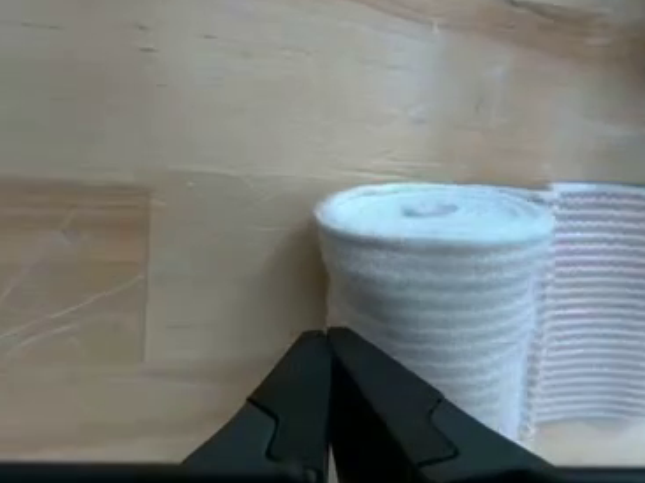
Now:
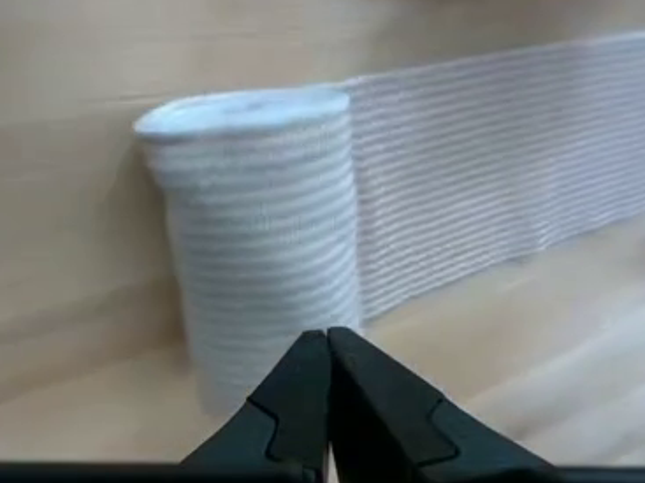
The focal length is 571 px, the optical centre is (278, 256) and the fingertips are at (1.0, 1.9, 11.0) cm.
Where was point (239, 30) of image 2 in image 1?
[475, 125]
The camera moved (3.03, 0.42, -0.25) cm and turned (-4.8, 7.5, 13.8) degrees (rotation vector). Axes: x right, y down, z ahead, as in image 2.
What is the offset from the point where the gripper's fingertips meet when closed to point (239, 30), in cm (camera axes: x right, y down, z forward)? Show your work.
In image 1: (475, 125)
Lens distortion: small
Corrected for the turn = (475, 125) rotated by (4.8, -7.5, -13.8) degrees = (357, 44)
Disparity in x = 357 − 239 = 118 px
Pixels from centre = 357 − 278 = 79 px
Depth = (focal length × move right − pixels from centre × move ahead) / disparity = (571 × 3.03 − 79 × (-0.25)) / 118 = (1730.13 − (-19.75)) / 118 = 1749.88 / 118 = 14.8 cm
Right of the camera = (x − centre x) × depth / focal length = (239 − 278) × 14.8 / 571 = -1.0 cm
Down from the camera = (y − centre y) × depth / focal length = (30 − 256) × 14.8 / 571 = -5.9 cm
Offset = (right, down, depth) − fingertips = (-1.0, -5.9, 14.8) − (1.0, 1.9, 11.0) = (-2.0, -7.8, 3.8) cm
Between the fingers? no
